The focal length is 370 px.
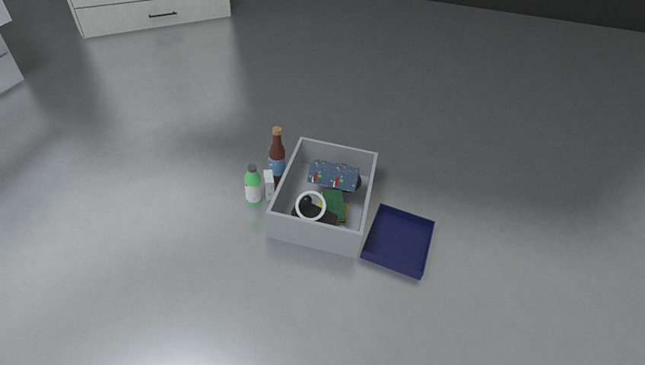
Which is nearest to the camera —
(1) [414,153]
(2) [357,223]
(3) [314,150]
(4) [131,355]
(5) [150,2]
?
(4) [131,355]

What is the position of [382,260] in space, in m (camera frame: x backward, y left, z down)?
(-1.130, -0.185, 0.241)

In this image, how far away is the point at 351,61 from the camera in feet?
7.037

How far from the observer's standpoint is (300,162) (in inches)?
57.43

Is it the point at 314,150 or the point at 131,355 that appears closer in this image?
the point at 131,355

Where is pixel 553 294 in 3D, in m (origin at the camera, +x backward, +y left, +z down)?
(-1.128, -0.713, 0.346)

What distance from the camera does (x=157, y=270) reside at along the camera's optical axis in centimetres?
107.3

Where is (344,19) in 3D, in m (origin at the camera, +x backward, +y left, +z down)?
(-2.616, -0.155, -1.167)

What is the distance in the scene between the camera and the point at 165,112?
1630mm

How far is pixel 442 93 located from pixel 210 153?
4.138 feet

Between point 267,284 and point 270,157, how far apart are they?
1.460 ft

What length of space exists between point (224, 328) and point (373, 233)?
55.1 centimetres

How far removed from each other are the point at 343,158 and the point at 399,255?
1.418ft

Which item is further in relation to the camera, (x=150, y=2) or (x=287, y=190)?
(x=150, y=2)

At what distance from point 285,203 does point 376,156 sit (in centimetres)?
37.4

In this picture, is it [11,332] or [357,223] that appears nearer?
[11,332]

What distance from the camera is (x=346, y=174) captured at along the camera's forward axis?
1210 millimetres

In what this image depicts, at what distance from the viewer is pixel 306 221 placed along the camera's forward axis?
1098mm

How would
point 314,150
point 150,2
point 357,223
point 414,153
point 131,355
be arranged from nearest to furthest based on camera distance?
point 131,355, point 357,223, point 314,150, point 414,153, point 150,2

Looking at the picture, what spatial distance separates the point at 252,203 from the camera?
127.5cm

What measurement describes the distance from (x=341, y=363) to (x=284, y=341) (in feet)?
0.515

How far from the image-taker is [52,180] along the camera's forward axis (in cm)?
128.7

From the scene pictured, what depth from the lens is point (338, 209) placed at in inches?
47.52
